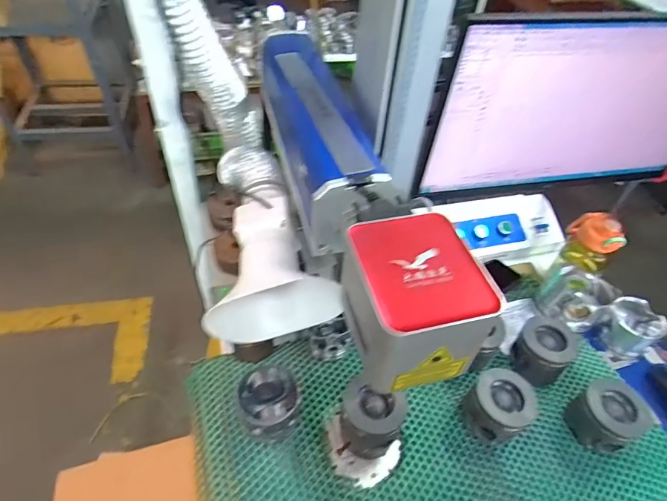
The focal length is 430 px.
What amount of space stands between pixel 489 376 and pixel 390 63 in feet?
1.561

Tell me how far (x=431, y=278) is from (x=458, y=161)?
3.826 feet

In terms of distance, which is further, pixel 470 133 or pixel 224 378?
pixel 470 133

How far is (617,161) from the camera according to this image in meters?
0.923

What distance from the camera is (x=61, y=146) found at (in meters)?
2.155

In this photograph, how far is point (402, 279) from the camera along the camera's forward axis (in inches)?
13.81

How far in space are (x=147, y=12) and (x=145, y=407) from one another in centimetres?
135.5

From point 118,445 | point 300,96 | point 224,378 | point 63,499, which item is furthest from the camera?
point 118,445

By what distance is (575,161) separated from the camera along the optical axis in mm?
1058

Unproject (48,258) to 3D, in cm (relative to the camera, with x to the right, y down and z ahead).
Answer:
(-133.2, 3.6, 201.2)

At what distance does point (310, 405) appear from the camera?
26.91 inches

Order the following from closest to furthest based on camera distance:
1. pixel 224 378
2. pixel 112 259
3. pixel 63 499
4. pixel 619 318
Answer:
pixel 224 378 → pixel 619 318 → pixel 63 499 → pixel 112 259

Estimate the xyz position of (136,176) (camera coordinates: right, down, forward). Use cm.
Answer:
(-98.1, -37.1, 214.5)

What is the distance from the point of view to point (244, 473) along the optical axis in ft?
1.993

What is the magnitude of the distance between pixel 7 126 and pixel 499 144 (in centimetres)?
226.2

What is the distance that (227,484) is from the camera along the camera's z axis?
59.6 centimetres

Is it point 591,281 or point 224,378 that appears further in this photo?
point 591,281

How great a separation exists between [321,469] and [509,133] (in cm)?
101.0

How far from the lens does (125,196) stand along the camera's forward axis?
2.138 m

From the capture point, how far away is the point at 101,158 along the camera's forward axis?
2.151m

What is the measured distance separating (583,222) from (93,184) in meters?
2.144

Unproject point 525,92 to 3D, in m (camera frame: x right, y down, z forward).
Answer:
(0.495, -0.409, 1.111)

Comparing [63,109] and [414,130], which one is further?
[63,109]
